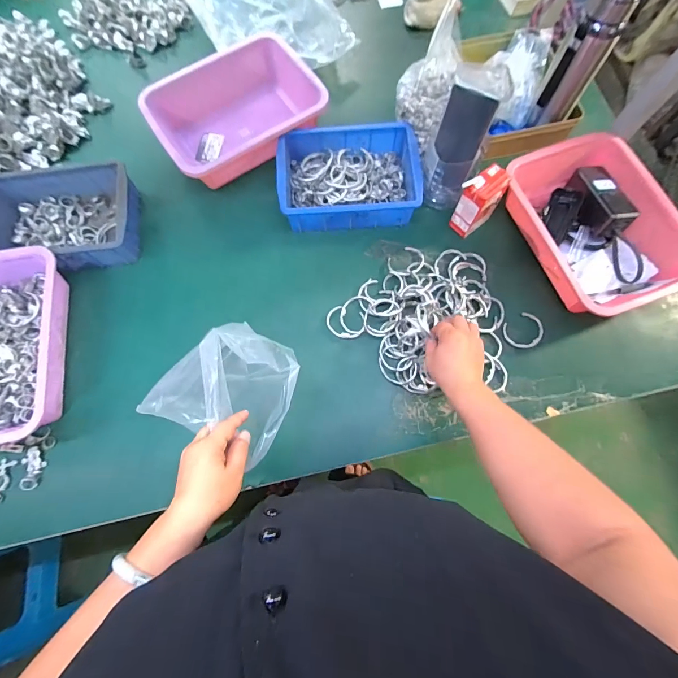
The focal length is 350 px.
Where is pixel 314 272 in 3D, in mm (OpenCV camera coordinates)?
(-44, -122, 628)

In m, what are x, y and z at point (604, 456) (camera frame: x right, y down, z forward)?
(0.954, 0.423, 1.240)

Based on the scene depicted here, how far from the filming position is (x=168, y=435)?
59.3cm

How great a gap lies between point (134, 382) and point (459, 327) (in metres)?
0.520

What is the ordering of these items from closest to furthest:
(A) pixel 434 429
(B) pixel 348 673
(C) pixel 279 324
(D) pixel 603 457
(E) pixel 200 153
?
(B) pixel 348 673
(A) pixel 434 429
(C) pixel 279 324
(E) pixel 200 153
(D) pixel 603 457

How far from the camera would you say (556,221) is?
61.8cm

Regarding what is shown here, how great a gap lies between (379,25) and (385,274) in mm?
593

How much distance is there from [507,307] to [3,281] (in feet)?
2.841

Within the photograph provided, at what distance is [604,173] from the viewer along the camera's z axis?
0.600 meters

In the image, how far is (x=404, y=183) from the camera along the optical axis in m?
0.645

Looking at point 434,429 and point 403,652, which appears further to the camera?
point 434,429

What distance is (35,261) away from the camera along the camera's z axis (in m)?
0.567

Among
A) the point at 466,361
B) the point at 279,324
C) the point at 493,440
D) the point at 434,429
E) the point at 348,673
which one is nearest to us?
the point at 348,673

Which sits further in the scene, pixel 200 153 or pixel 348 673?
pixel 200 153

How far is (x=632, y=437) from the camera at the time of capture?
3.902 feet

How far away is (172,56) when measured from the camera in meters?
0.766

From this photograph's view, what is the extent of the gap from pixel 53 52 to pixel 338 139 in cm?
62.7

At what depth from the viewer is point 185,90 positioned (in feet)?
2.176

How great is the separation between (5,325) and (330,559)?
0.673 metres

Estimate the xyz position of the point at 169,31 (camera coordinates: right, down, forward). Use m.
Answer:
(-0.373, -0.677, 0.761)

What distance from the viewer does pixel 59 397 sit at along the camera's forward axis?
1.766ft

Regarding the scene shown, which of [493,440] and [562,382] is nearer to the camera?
[493,440]

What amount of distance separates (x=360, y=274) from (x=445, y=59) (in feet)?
1.294
